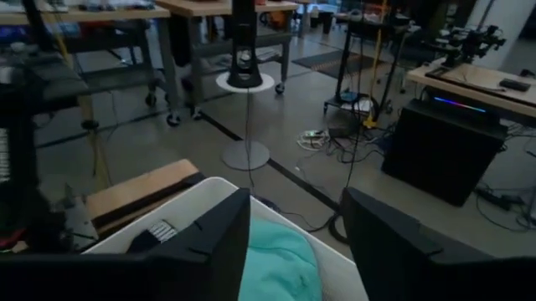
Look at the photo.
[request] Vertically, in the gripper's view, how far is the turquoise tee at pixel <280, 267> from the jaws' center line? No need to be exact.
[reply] down by 22 cm
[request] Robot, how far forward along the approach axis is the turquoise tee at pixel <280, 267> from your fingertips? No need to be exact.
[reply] 19 cm
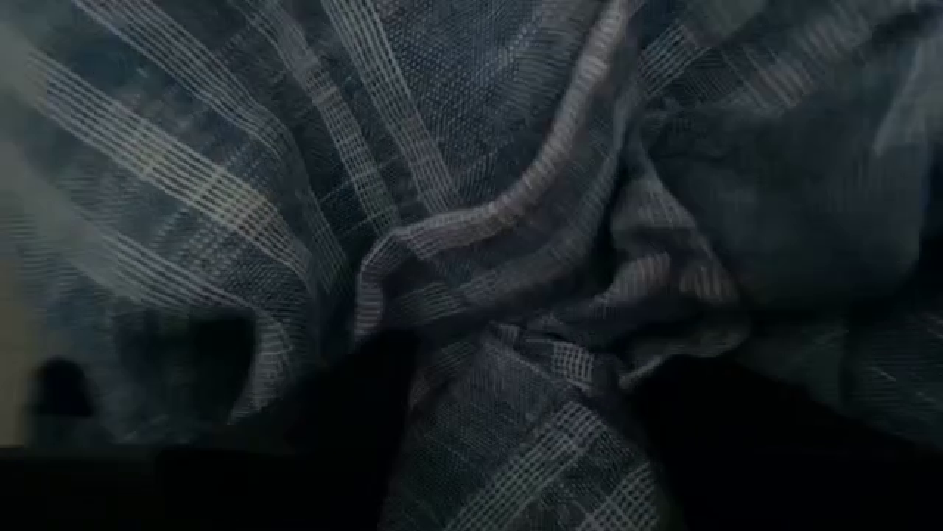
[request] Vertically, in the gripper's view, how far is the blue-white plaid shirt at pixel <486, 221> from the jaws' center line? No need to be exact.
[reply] up by 3 cm
